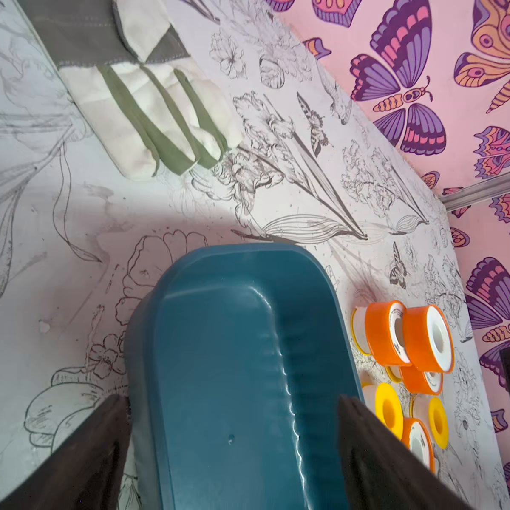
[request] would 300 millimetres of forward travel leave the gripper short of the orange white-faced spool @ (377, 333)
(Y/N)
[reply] N
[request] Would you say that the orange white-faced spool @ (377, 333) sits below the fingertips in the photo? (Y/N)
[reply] N
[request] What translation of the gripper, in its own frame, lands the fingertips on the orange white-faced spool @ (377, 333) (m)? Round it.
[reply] 0.16 metres right, 0.13 metres down, 0.18 metres forward
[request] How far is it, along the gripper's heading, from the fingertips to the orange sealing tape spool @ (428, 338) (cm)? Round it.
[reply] 17 centimetres
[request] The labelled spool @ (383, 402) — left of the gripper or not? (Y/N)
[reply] N
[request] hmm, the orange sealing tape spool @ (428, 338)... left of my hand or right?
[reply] Right
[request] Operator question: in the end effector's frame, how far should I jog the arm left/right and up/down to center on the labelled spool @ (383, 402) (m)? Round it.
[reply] 0.16 metres right, 0.19 metres down
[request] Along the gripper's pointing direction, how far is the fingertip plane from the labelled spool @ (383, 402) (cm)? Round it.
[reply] 15 centimetres
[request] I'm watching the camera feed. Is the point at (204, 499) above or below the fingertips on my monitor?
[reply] Below
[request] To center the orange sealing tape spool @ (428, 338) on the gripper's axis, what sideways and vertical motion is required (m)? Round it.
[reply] 0.20 metres right, 0.13 metres down
